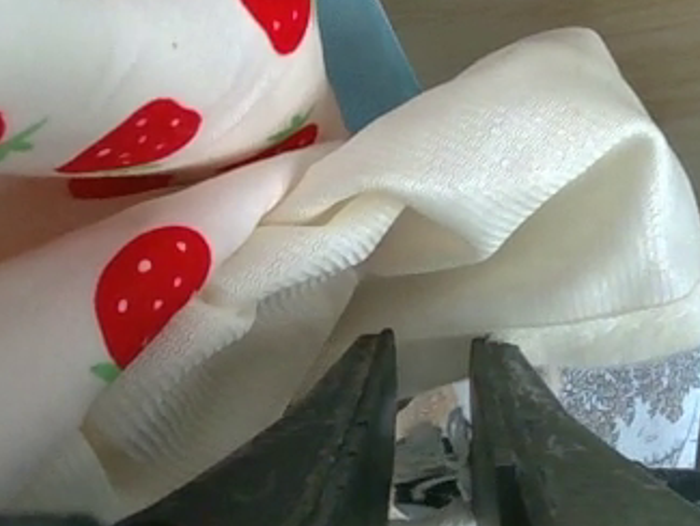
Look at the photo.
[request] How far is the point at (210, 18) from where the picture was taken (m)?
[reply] Approx. 0.093 meters.
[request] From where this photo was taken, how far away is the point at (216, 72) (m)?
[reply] Approx. 0.097 meters.
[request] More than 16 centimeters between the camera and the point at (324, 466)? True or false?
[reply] False.
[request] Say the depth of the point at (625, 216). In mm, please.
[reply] Approx. 132 millimeters.
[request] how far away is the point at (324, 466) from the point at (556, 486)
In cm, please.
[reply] Approx. 2.3 centimeters.
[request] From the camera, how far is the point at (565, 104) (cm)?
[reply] Approx. 12.5 centimeters.
